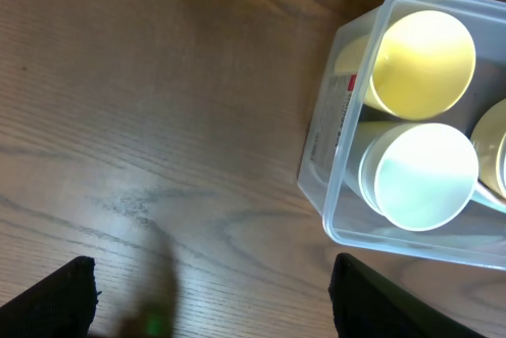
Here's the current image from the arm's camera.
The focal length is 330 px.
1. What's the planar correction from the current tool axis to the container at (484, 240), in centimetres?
Right by 31.3 cm; down by 17.7 cm
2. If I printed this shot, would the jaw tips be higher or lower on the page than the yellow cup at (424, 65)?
Lower
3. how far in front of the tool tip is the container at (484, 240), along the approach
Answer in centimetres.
22.0 cm
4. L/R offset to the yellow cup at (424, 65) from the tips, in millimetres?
Right by 178 mm
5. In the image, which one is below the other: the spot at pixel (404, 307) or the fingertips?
The spot at pixel (404, 307)
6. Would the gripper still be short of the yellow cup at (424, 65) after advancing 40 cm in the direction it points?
No
